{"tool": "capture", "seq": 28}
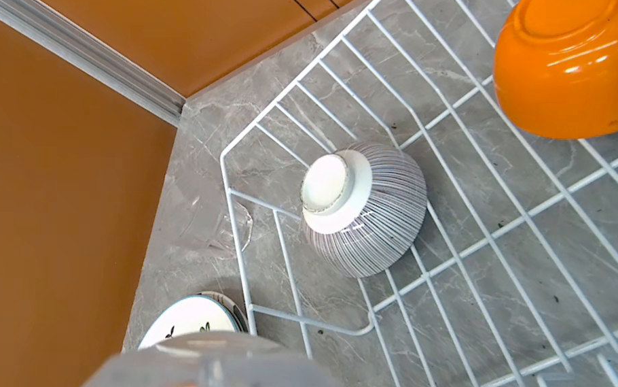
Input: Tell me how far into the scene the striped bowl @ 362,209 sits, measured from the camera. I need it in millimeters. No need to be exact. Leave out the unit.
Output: 367
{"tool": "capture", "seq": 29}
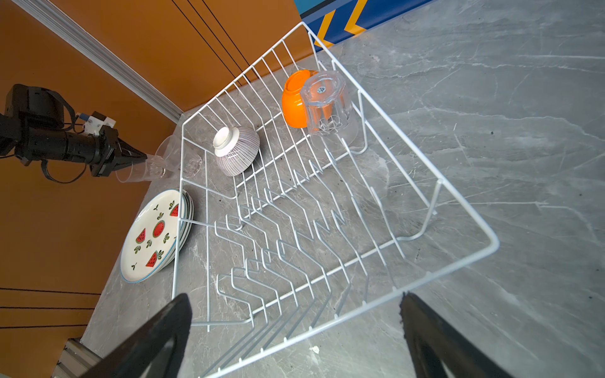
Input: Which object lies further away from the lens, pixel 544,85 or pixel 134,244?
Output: pixel 134,244
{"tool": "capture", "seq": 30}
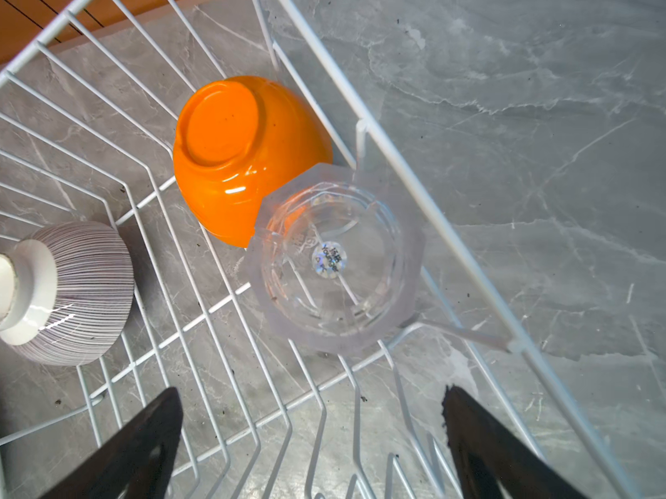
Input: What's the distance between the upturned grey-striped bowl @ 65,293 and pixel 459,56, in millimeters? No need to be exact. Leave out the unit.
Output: 331
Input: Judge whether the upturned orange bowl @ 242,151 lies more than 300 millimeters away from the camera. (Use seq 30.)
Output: No
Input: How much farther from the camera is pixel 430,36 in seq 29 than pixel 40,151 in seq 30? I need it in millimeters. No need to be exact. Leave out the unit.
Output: 96
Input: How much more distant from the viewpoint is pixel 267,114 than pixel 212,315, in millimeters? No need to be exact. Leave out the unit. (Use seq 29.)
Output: 174
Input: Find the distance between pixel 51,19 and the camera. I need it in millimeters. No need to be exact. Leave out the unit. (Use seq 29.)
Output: 578
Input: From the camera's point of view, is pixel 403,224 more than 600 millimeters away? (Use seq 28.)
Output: No
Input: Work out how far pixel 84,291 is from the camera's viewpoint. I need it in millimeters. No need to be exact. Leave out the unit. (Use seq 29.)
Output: 596
